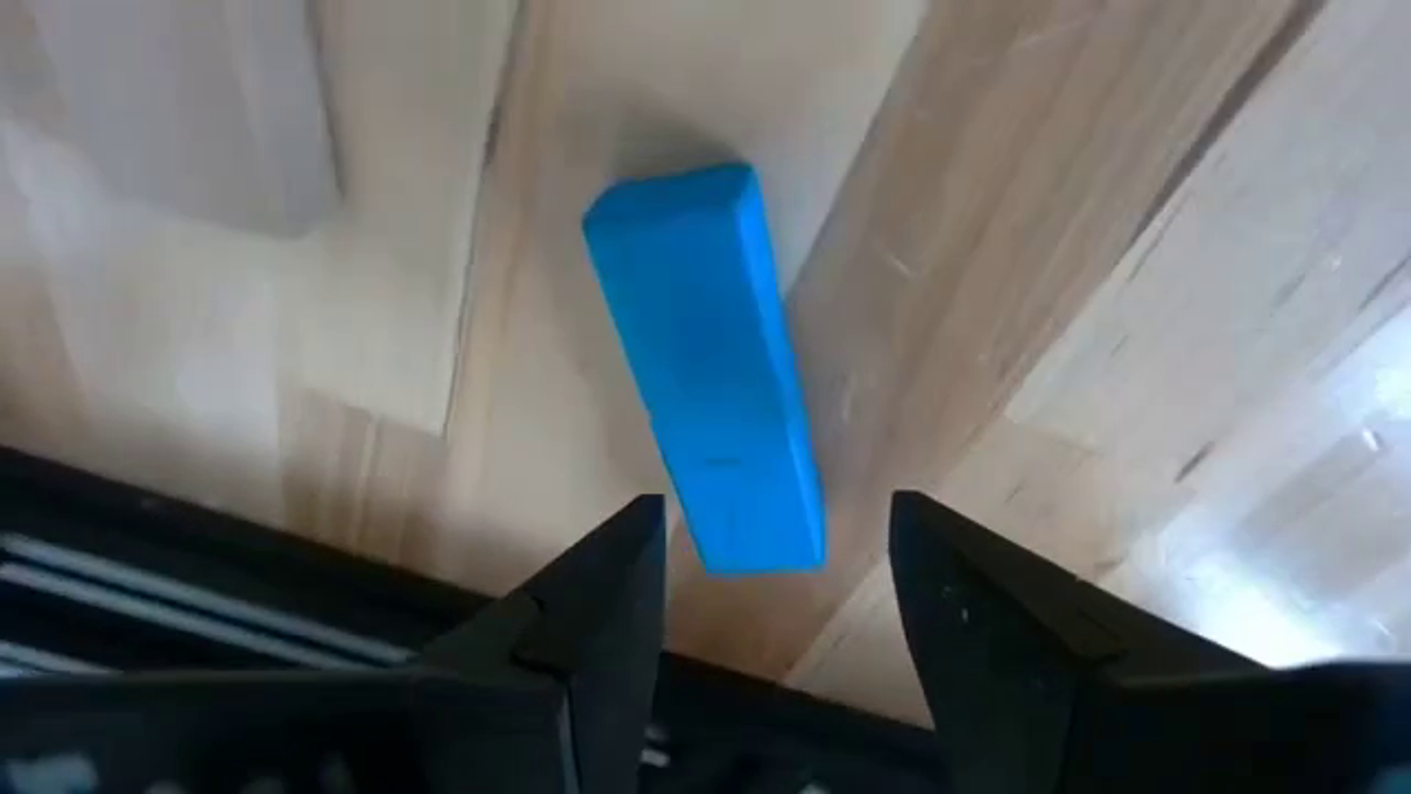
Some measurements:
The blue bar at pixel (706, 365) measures 26 millimetres across.
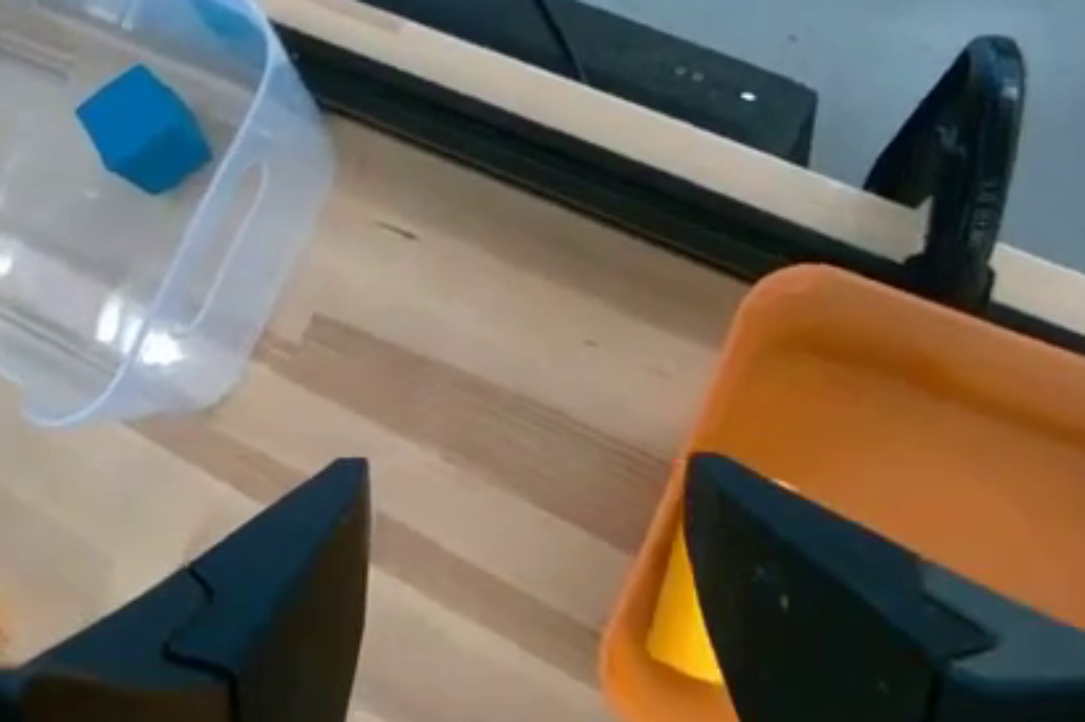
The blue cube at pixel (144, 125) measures 37 millimetres across.
